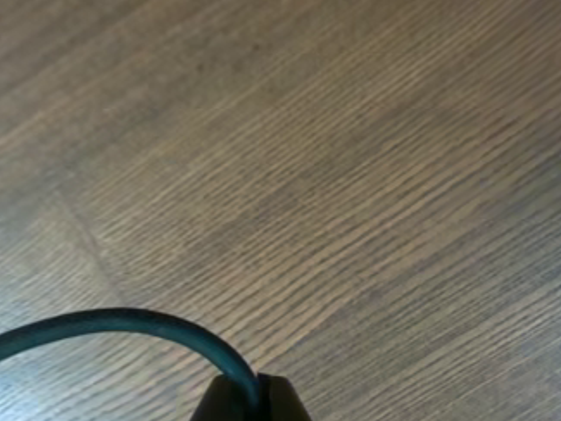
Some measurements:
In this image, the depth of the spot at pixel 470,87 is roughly 21.3 centimeters.
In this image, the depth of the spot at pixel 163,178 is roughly 21.6 centimeters.
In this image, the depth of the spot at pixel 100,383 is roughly 21.4 centimeters.
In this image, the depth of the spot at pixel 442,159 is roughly 21.3 centimeters.
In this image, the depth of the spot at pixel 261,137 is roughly 21.5 centimeters.
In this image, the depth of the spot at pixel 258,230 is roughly 21.4 centimeters.
